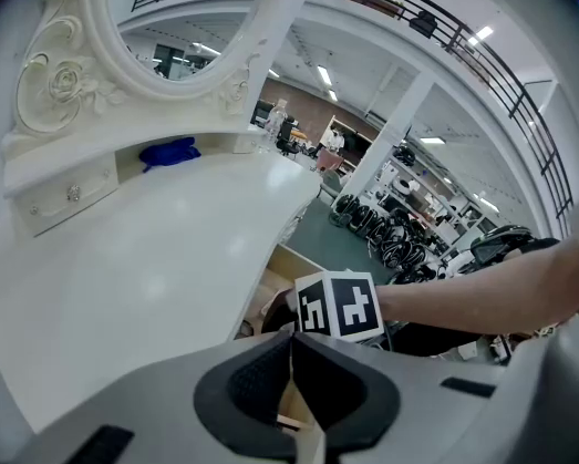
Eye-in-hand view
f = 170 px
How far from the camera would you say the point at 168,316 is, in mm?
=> Approx. 138 mm.
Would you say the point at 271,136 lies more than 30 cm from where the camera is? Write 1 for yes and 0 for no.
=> 1
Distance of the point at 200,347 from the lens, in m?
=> Approx. 0.132 m.
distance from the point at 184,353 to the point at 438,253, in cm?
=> Approx. 365.7 cm.
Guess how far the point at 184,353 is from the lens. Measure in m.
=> Approx. 0.119 m.
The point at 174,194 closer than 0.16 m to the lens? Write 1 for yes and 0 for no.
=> 0
